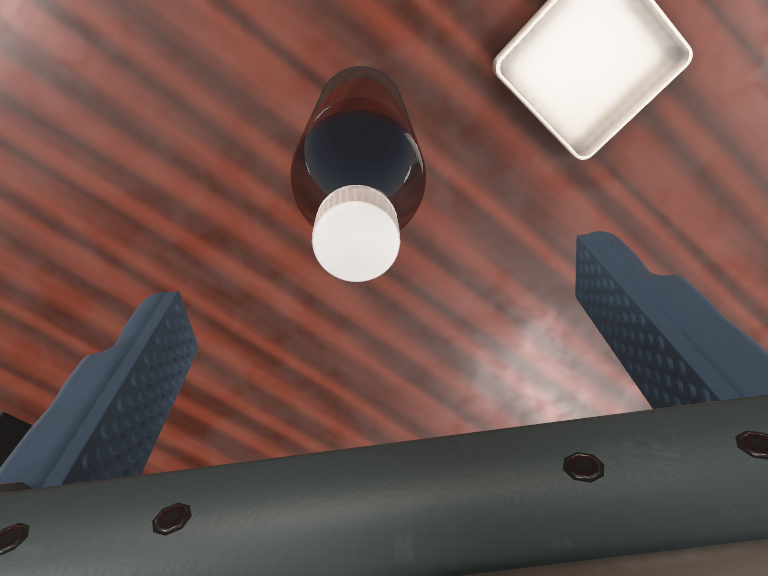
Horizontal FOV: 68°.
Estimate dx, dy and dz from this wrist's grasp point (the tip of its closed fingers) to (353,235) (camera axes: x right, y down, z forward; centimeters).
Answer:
(-1.0, -2.0, 4.1)

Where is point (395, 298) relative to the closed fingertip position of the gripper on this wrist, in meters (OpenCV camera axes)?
(0.012, 0.008, 0.359)

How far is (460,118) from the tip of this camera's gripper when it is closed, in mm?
324

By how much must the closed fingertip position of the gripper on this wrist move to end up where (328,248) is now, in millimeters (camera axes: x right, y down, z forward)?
(-19, -16, 43)

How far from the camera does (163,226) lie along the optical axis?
1.593 feet

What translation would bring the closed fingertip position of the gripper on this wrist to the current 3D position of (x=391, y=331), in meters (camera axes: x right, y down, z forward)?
(0.008, 0.039, 0.375)

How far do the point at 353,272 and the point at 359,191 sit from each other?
0.098 ft

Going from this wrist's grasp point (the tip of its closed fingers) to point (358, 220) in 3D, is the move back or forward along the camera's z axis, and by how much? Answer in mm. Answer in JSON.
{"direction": "forward", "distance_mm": 38}

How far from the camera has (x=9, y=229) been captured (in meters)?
0.48

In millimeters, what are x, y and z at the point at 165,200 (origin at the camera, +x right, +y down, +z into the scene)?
(-181, -73, 475)

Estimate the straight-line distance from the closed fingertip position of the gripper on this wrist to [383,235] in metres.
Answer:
0.05

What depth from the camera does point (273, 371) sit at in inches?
21.89

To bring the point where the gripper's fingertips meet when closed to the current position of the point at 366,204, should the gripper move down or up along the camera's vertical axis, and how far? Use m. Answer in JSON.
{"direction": "up", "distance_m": 0.031}

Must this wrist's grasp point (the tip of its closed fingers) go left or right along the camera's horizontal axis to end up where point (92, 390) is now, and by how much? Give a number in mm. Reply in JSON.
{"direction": "left", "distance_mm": 60}

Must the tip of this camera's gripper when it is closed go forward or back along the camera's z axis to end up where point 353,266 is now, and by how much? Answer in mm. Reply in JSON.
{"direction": "forward", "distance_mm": 47}

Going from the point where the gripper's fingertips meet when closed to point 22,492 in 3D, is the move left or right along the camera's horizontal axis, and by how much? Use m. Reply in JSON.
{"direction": "left", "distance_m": 0.048}

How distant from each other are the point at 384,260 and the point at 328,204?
0.03m

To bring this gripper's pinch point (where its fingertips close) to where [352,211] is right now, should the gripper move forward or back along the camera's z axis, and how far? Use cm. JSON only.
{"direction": "forward", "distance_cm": 3.7}

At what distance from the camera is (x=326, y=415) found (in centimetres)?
58.2

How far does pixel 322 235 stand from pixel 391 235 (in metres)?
0.03
